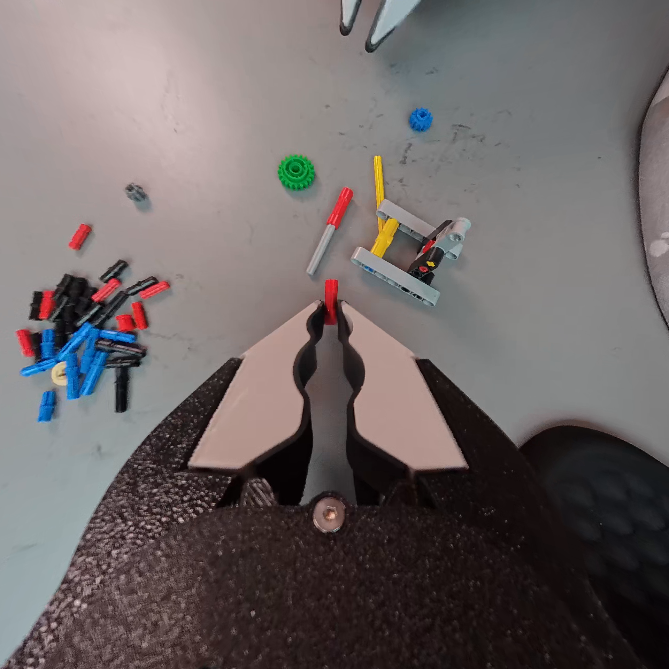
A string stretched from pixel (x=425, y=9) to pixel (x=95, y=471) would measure 351 mm.
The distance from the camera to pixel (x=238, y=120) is 175 mm.
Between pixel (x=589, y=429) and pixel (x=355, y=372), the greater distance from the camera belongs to pixel (x=589, y=429).
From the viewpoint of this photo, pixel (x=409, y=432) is 72 mm away.
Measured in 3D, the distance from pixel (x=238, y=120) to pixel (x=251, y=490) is 208 mm.
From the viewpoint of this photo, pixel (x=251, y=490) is 58 mm away.
